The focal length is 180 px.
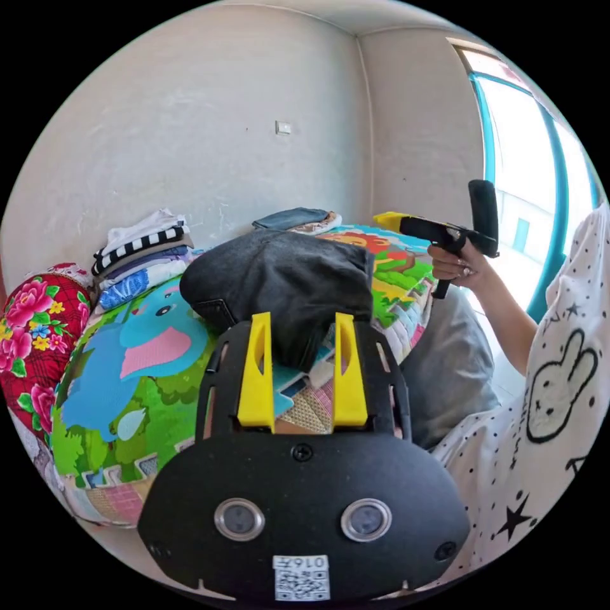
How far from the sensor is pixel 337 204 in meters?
1.413

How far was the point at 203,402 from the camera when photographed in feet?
0.207

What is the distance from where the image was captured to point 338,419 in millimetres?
60

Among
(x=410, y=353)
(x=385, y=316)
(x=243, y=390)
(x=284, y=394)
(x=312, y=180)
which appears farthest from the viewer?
(x=312, y=180)

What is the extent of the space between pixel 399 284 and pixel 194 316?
49.0cm

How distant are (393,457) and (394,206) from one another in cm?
205.8

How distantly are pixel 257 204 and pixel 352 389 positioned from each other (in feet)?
4.010

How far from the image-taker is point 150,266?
1.730 feet

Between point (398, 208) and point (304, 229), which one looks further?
point (398, 208)

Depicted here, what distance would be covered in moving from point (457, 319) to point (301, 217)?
2.762 ft

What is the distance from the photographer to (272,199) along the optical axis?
3.434 feet

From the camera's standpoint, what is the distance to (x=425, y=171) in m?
1.102

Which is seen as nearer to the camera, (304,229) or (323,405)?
(323,405)

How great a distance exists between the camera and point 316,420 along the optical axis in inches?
8.78

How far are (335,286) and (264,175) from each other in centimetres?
110.1

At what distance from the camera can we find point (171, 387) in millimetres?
213

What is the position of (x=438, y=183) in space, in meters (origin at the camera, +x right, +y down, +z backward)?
(1.165, -1.122, -1.078)

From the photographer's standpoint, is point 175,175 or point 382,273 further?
point 175,175

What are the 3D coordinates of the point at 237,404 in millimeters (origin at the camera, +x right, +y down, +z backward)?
(-29, 38, -64)

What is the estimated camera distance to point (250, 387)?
0.071 meters

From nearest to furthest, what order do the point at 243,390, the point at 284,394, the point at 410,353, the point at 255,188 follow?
the point at 243,390 → the point at 284,394 → the point at 410,353 → the point at 255,188

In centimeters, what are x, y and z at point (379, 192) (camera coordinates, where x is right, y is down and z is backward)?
(76.5, -125.3, -156.6)

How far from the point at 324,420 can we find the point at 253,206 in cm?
118.0
